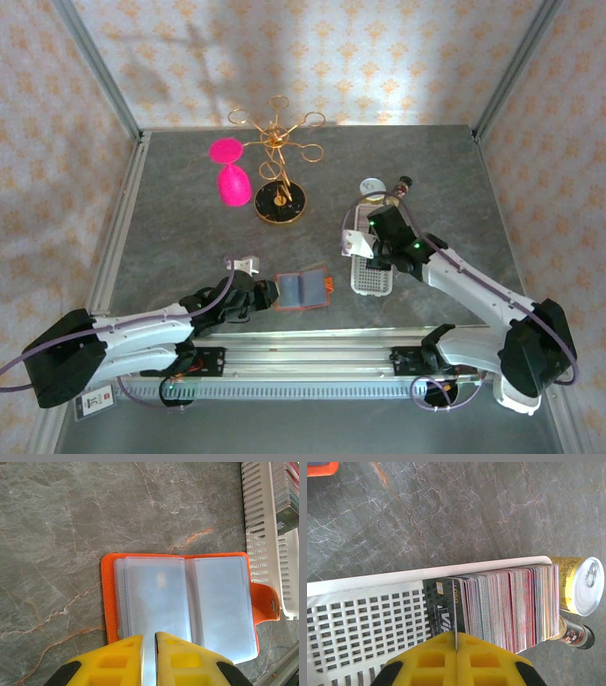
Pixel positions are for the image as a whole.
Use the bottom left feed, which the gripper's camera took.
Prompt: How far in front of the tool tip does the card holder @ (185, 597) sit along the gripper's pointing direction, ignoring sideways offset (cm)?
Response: Approx. 5.5 cm.

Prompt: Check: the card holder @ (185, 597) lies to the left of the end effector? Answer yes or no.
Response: No.

